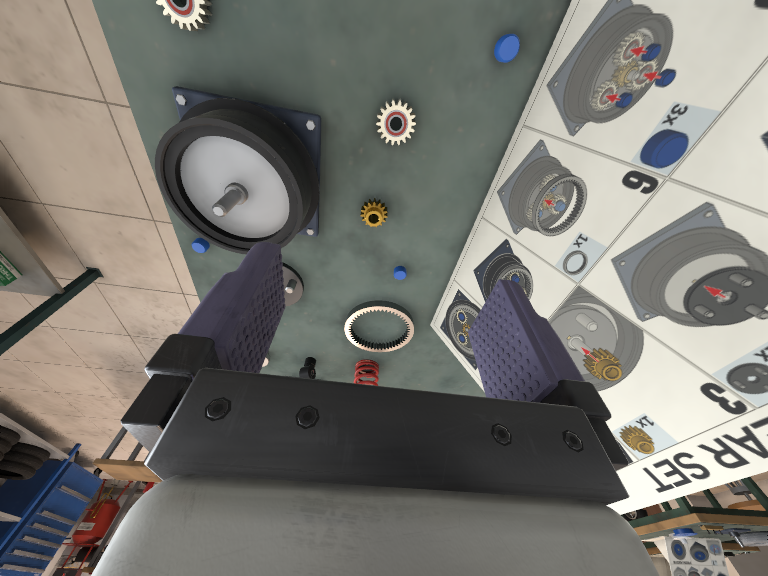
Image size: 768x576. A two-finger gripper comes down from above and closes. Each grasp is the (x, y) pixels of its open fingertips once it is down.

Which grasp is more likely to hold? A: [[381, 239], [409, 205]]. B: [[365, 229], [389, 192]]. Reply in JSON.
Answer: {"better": "B", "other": "misses"}

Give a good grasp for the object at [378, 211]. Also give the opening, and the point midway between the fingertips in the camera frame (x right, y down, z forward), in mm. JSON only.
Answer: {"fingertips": [[341, 211], [405, 212]], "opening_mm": 79, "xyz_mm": [-13, -95, 345]}

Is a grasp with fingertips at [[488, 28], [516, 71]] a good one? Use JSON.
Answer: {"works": true}

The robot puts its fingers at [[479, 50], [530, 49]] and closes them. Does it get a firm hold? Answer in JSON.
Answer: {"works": true}

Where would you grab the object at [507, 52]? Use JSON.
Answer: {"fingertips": [[498, 78], [511, 17]]}

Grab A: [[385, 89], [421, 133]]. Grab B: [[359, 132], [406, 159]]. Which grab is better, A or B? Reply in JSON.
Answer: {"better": "A", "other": "slips"}

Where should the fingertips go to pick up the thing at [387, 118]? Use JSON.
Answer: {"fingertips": [[366, 126], [425, 116]]}

